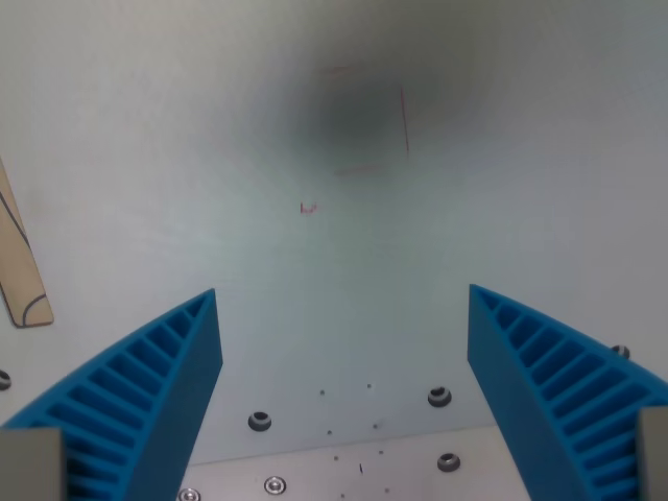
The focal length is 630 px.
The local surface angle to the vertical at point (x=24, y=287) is 88°.
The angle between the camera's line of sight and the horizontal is 72°.
